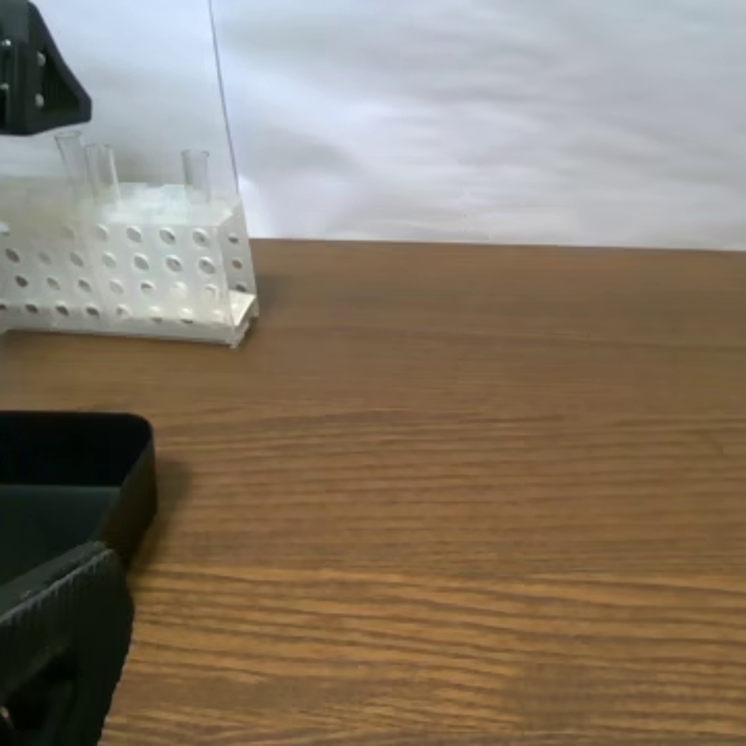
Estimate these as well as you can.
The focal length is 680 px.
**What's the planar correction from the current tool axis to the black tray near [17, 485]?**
Left by 9 inches, down by 5 inches.

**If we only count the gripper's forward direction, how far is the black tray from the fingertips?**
Approx. 8 inches.

